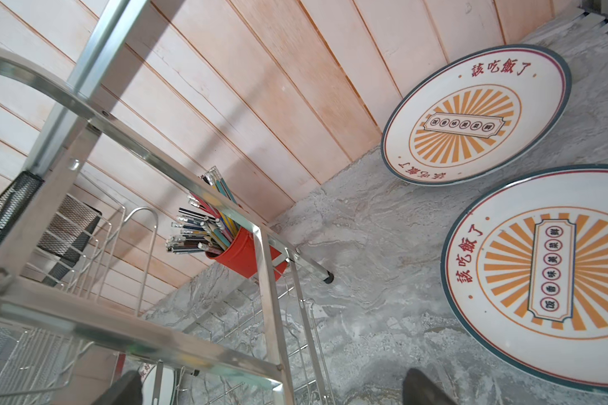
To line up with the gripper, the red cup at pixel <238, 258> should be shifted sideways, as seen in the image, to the right.
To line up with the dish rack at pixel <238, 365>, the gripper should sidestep left.
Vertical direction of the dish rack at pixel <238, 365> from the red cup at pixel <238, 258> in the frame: down
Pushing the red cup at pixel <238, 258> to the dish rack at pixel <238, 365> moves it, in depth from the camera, closer
